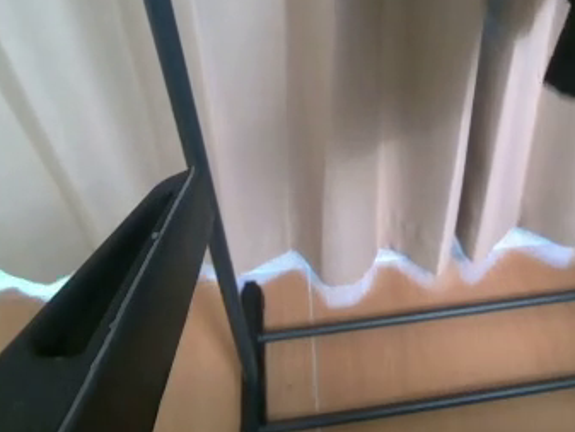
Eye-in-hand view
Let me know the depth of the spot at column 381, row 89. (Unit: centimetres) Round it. 81
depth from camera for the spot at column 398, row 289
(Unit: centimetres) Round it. 104
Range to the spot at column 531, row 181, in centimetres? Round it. 97
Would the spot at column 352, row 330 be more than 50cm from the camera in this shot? Yes.
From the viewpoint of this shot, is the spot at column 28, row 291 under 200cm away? Yes.
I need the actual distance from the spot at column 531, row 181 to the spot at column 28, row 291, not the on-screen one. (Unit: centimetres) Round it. 97
